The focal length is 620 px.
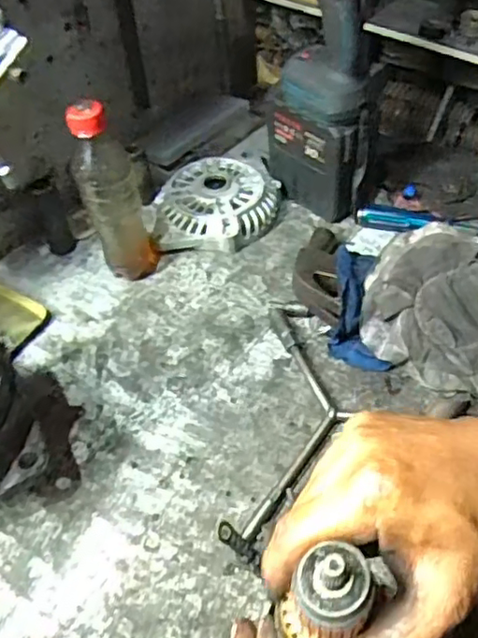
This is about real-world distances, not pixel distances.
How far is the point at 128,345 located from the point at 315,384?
19.1 cm

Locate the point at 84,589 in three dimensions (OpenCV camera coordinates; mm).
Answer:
(-112, 202, 482)

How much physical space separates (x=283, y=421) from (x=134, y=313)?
20.1 centimetres

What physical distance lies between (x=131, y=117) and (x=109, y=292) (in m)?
0.23

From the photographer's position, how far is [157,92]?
770 mm

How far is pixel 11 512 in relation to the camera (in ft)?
1.74

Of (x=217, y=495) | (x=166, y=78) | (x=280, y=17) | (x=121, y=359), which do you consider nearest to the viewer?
(x=217, y=495)

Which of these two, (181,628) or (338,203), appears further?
(338,203)

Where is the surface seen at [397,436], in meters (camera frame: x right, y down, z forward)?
(0.073, 0.054, 0.277)

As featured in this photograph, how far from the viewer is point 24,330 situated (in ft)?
2.13

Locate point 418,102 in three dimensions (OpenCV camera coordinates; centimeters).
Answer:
(48.4, -58.1, 160.9)

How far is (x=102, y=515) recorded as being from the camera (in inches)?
20.41

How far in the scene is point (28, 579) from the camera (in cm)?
49.3

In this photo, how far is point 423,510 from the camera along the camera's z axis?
253 millimetres

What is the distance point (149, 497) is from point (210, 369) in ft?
0.44

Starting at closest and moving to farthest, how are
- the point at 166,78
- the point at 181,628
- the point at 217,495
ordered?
the point at 181,628
the point at 217,495
the point at 166,78

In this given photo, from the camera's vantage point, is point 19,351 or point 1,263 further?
point 1,263

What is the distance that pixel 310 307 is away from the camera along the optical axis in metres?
0.62

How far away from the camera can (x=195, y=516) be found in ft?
1.67

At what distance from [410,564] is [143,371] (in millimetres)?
390

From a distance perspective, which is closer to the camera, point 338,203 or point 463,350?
point 463,350

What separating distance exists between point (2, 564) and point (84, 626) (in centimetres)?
8.5

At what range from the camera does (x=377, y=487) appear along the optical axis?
255 mm
